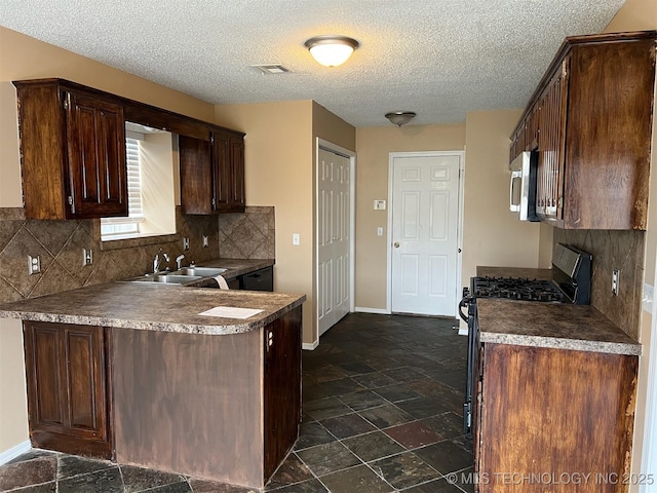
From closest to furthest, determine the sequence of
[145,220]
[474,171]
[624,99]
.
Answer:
[624,99] < [145,220] < [474,171]

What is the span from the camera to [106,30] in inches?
106

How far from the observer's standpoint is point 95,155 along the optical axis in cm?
291

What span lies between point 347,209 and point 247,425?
3965 mm

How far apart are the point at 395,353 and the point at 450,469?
6.62 feet

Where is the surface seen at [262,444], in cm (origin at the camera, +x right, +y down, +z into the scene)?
(-34, 103, 240)

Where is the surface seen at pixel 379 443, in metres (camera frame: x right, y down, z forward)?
(0.32, 1.24, 2.92)

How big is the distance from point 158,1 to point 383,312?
475cm

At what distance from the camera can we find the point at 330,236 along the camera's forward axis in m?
5.33

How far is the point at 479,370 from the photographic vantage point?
2346mm

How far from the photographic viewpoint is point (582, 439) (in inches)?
80.7

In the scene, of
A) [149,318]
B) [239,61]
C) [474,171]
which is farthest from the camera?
[474,171]

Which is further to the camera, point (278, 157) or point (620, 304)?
point (278, 157)

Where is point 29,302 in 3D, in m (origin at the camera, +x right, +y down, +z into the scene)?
(-1.74, 0.33, 2.70)

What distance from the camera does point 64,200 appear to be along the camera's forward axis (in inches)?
106

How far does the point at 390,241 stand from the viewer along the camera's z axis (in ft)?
20.2

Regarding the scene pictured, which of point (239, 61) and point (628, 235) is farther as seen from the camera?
point (239, 61)

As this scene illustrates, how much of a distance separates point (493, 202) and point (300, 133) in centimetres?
218

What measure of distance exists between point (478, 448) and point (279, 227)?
303cm

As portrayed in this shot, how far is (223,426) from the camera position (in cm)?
244

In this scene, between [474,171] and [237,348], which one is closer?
[237,348]

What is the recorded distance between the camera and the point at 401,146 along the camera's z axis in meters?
5.97

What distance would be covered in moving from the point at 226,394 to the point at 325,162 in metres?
3.20
